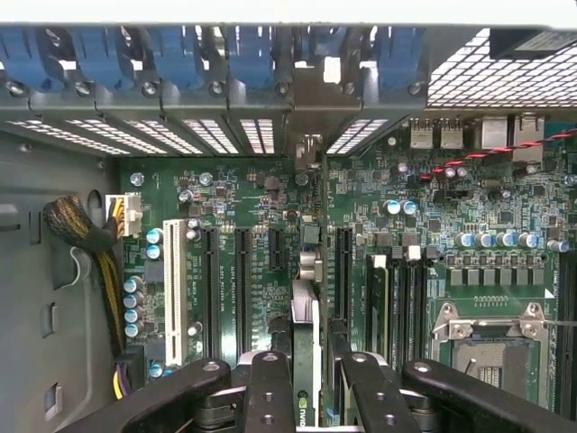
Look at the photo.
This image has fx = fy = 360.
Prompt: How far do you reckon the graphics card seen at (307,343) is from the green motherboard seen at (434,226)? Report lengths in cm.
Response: My estimate is 12.8cm.

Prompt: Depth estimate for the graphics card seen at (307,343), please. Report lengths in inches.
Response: It's about 5.2in away.

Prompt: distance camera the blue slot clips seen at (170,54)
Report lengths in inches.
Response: The blue slot clips seen at (170,54) sits about 3.6in away.

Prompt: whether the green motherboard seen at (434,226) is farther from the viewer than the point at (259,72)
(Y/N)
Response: Y

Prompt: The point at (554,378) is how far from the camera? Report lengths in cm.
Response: 22.6cm, roughly.

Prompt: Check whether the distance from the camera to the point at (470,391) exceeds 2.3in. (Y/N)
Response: Y

